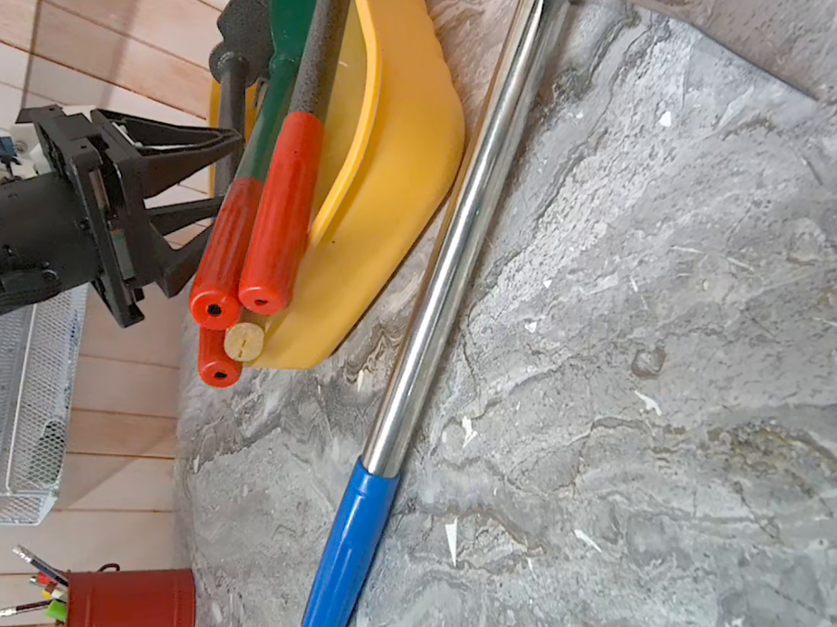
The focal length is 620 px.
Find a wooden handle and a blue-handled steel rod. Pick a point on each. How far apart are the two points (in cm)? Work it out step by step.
Wooden handle: pixel (285, 210), depth ≈ 31.4 cm
Blue-handled steel rod: pixel (433, 330), depth ≈ 32.1 cm
Offset across the image ≈ 9.4 cm
Depth offset = 32.1 − 31.4 = 0.7 cm
Distance = √(offset across the image² + depth offset²) = √(9.4² + 0.7²) = 9.4 cm
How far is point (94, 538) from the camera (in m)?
0.771
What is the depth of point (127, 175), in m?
0.315
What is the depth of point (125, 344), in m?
0.890
